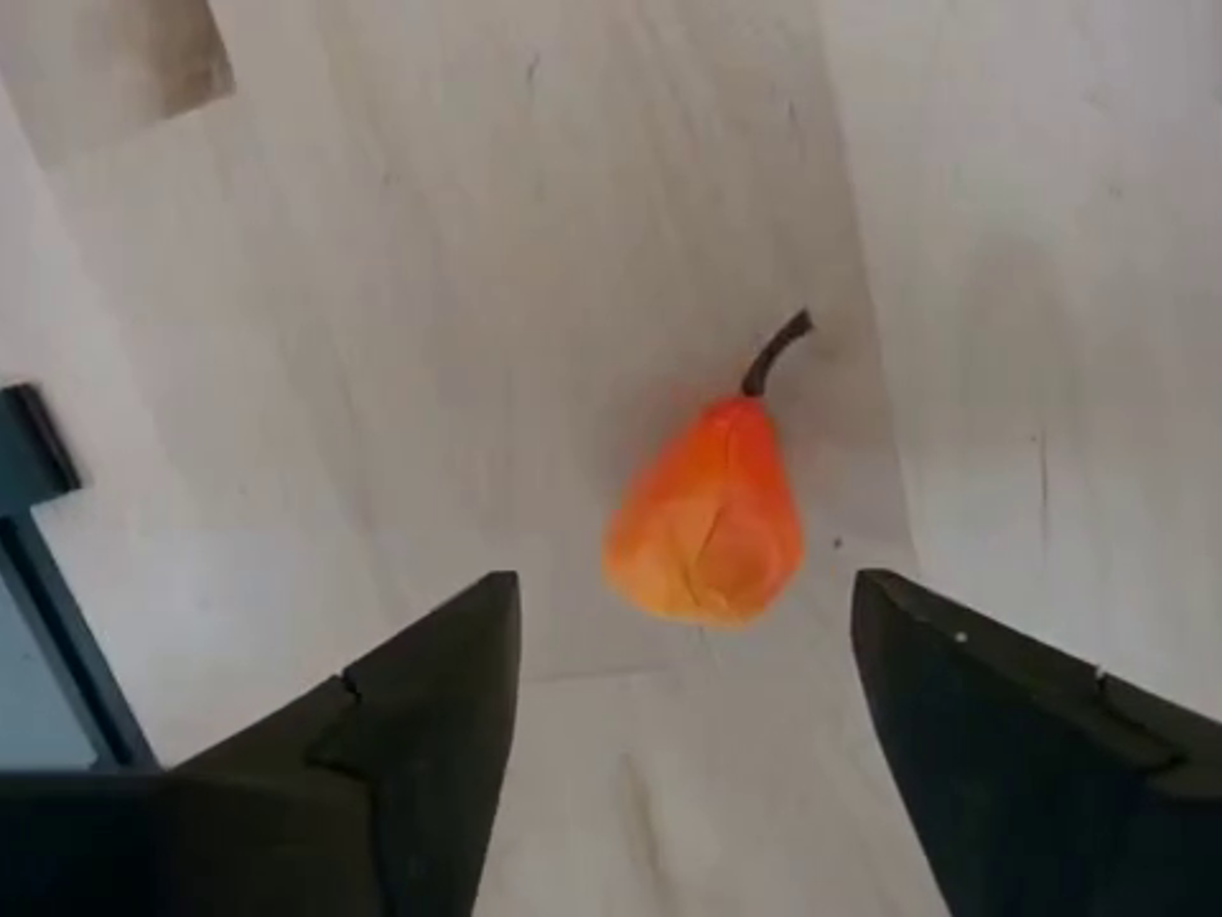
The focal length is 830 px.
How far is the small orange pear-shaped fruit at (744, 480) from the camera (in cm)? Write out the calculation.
True span ≈ 2.4 cm
Opposite edges: (685, 426), (801, 533)
Apparent span = √((801 - 685)² + (533 - 426)²) = 158 px
Distance from the camera = focal length · true span / apparent span = 830 · 2.4 / 158 = 12.6 cm
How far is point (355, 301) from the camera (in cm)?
14.9
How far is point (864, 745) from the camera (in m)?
0.155
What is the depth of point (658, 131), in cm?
12.6
